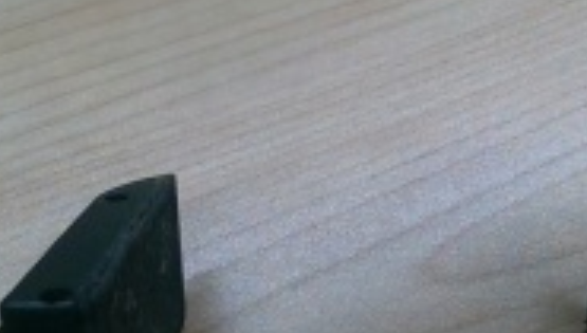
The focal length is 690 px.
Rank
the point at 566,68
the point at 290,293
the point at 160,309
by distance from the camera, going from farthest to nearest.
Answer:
1. the point at 566,68
2. the point at 290,293
3. the point at 160,309

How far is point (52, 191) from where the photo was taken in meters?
0.122

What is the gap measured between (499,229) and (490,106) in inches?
1.00

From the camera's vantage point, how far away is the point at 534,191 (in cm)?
11.8

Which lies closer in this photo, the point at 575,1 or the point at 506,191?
the point at 506,191

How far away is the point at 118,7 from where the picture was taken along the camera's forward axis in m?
0.143

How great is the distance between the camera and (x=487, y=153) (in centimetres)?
12.2

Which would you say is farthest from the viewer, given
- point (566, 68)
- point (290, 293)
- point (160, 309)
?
point (566, 68)

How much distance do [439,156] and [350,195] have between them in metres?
0.018

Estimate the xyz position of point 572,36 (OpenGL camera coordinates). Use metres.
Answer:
(0.055, 0.026, -0.135)

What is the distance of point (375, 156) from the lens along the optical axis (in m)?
0.123

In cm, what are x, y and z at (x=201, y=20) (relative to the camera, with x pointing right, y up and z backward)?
(-1.8, 2.9, -14.1)

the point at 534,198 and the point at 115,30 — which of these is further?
the point at 115,30

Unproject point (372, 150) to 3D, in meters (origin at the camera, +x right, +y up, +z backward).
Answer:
(0.014, 0.003, -0.123)

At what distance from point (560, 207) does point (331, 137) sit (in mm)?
42

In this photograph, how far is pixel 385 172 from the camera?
0.121 metres

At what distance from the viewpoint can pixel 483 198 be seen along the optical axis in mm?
118

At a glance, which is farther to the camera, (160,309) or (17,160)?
(17,160)

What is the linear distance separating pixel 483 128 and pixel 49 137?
7.9 cm

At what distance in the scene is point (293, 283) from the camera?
0.365 feet

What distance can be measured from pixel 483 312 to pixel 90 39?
0.091 meters

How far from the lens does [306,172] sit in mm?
122

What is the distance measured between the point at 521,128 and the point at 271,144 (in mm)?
46
